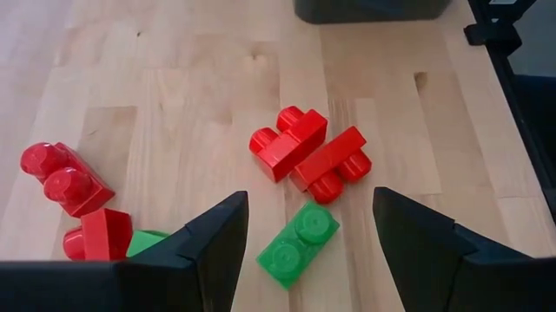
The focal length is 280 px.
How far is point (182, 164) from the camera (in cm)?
25.1
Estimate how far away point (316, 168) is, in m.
0.219
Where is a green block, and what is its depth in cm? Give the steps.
Position in the image: (292, 250)
Edges: (271, 275), (328, 211)
Span in the image = √((328 − 271)² + (275 − 211)²) = 86 px
Physical span ≈ 5.9 cm
Depth = focal length × physical span / span in the image = 280 × 5.9 / 86 = 19.2 cm
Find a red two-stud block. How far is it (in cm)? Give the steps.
Position in the image: (340, 159)
Edges: (305, 190), (360, 149)
Span in the image = √((360 − 305)² + (190 − 149)²) = 69 px
Physical span ≈ 5.6 cm
Depth = focal length × physical span / span in the image = 280 × 5.6 / 69 = 22.7 cm
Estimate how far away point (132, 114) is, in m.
0.269
